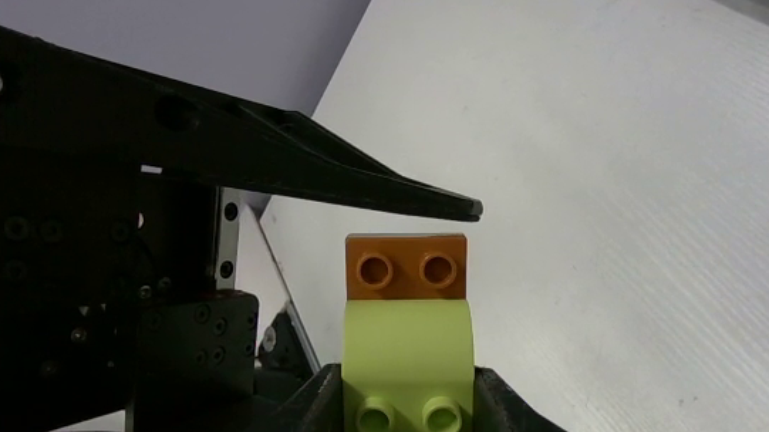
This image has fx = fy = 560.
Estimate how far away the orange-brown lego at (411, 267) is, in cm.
14.6
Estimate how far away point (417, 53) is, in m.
0.52
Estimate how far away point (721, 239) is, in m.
0.30
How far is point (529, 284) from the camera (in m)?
0.39
